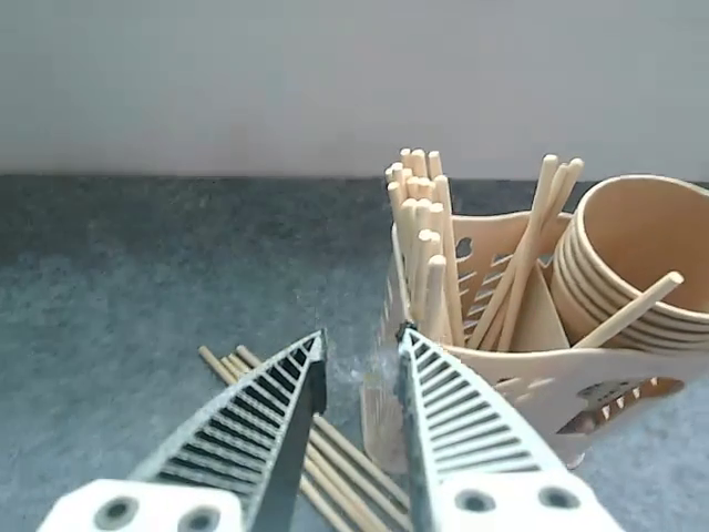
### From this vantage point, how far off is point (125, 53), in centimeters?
It's roughly 37.0 cm from the lens.

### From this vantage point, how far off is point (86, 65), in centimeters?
It's roughly 37.4 cm from the lens.

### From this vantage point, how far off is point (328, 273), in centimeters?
It's roughly 40.0 cm from the lens.

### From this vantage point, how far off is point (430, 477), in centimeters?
It's roughly 7.6 cm from the lens.

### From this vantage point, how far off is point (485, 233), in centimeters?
It's roughly 23.9 cm from the lens.

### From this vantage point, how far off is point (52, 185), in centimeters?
It's roughly 43.4 cm from the lens.

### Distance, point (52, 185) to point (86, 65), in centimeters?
Approximately 11.7 cm.

